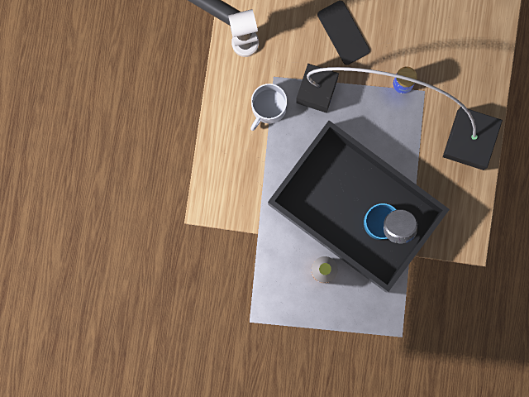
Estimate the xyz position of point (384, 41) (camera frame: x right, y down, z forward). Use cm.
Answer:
(31.5, -41.0, 432.0)

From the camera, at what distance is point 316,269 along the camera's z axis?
4141 mm

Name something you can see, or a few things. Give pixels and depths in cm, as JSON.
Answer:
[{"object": "phone", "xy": [343, 32], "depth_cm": 431.5}]

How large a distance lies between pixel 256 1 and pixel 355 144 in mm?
480

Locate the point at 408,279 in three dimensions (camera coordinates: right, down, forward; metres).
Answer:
(0.441, 0.249, 5.044)

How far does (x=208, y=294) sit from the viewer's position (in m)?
5.05

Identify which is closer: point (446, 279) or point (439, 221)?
point (439, 221)

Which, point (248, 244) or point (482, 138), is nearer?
point (482, 138)

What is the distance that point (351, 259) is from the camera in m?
4.16

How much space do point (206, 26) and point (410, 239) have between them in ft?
4.15

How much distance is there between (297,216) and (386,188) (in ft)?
0.80

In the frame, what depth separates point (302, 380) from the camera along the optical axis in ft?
16.50

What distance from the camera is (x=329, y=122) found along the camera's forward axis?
4186mm

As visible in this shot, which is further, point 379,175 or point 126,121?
point 126,121

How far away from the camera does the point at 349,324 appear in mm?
4273

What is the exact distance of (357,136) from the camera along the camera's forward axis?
4.30m

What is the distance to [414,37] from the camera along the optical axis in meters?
4.32

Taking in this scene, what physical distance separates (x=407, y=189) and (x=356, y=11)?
1.603 feet
